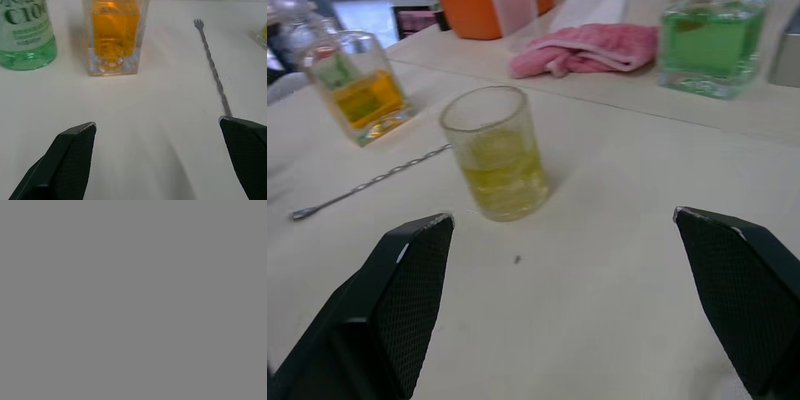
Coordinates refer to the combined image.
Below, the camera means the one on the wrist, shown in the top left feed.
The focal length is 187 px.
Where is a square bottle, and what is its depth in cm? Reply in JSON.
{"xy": [113, 33], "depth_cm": 16.9}
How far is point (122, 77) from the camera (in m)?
0.200
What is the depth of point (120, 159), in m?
0.141
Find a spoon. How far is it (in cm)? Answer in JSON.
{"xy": [212, 66], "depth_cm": 23.7}
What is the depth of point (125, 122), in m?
0.163
